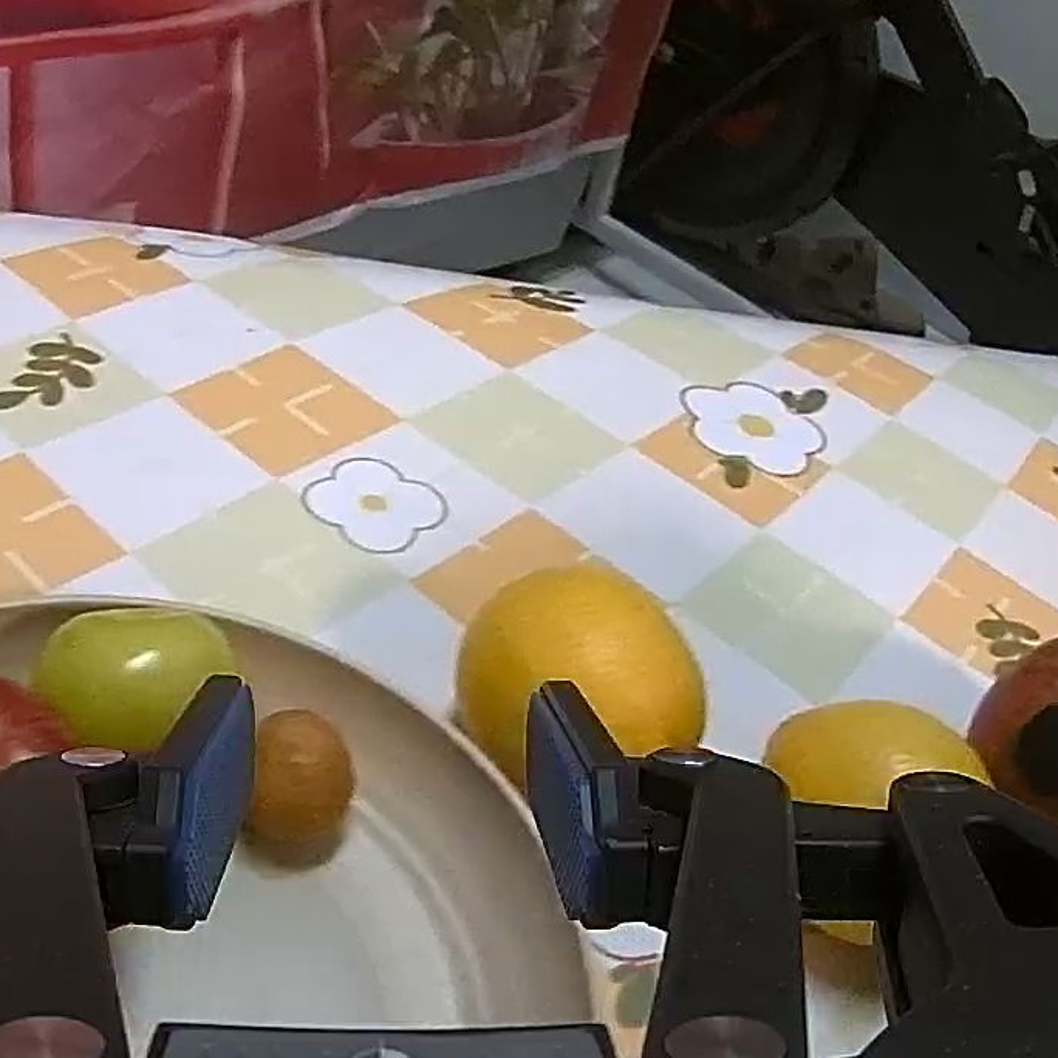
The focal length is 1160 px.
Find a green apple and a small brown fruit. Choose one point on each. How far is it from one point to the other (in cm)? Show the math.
Green apple: at (130, 668), depth ≈ 23.3 cm
Small brown fruit: at (300, 774), depth ≈ 23.9 cm
Difference in the image plane ≈ 4.2 cm
Depth difference = 23.9 − 23.3 = 0.6 cm
Distance = √(difference in the image plane² + depth difference²) = √(4.2² + 0.6²) = 4.2 cm
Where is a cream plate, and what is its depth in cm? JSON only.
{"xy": [455, 913], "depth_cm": 23.7}
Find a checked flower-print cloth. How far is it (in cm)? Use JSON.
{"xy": [254, 395], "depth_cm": 39.0}
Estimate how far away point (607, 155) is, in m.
1.360
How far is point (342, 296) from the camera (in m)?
0.449
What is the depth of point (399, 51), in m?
1.029
